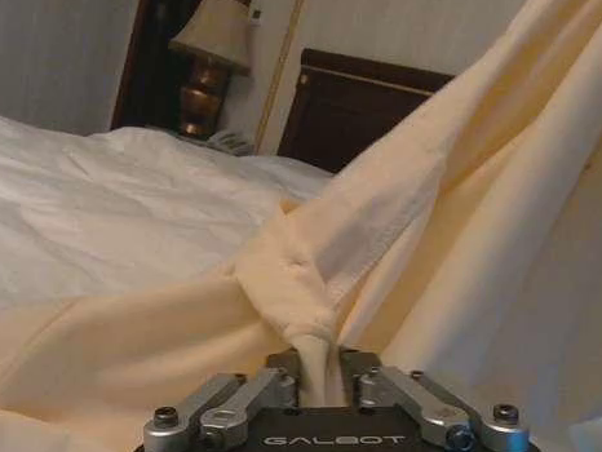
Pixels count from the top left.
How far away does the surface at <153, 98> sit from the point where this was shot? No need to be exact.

Depth: 146in.

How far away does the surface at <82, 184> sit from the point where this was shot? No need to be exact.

Depth: 40in.

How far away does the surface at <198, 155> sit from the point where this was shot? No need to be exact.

Depth: 60in.

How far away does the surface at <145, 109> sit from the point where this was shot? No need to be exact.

Depth: 147in.

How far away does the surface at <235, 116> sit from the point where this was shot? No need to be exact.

Depth: 114in.

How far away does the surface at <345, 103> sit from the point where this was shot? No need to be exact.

Depth: 92in.

